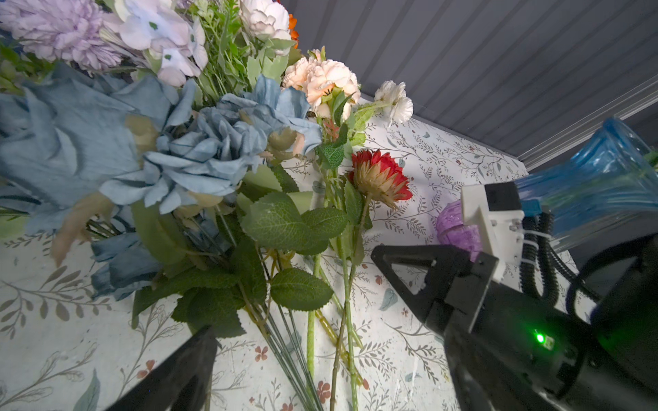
Project the fingertip-to-white flower near (x=398, y=112) vector onto the approach axis: how long is it (centimeters)?
Answer:
35.9 cm
Project the fingertip-to-red spiky-petalled bloom vector onto the approach axis: how long is it (centimeters)?
Answer:
21.6 cm
left or right for the white flower near (x=398, y=112)
Answer:
right
